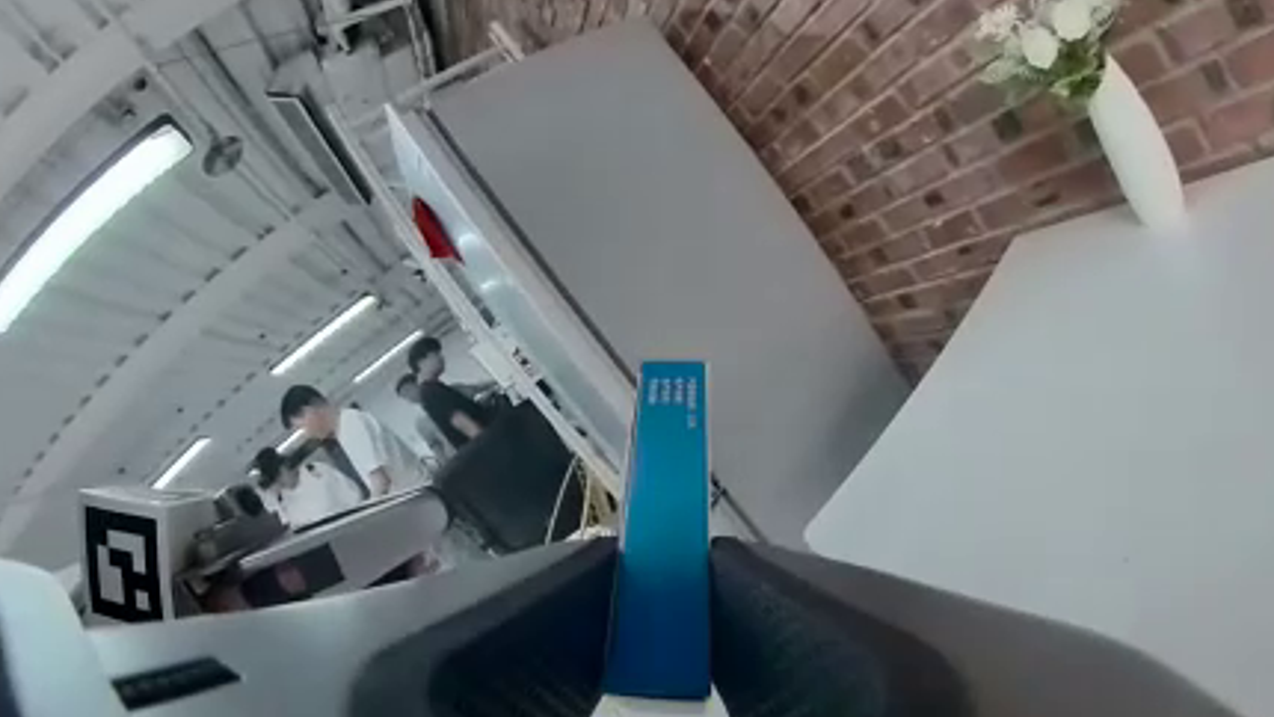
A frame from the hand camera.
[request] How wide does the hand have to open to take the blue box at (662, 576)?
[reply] about 2.0 cm
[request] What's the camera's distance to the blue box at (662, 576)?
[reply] about 9.9 cm
